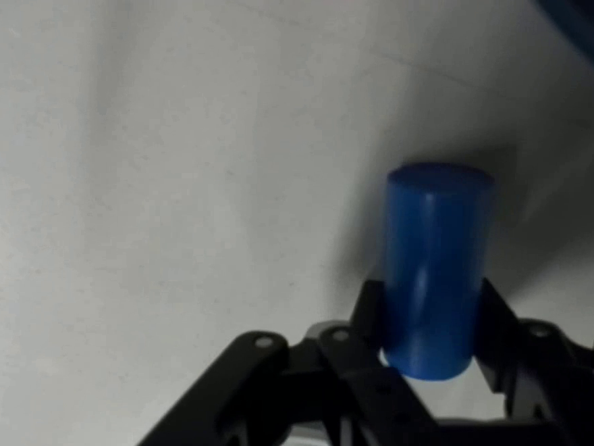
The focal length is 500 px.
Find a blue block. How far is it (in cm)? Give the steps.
Position in the image: (437, 263)
Edge pixels: (429, 380), (441, 163)
Size in the image = √((441 - 429)² + (380 - 163)²) = 217 px
Physical size ≈ 6.5 cm
Depth = focal length × physical size / size in the image = 500 × 6.5 / 217 = 15.0 cm
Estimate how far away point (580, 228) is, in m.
0.163
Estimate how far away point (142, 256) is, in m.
0.146
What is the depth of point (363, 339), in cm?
12.6
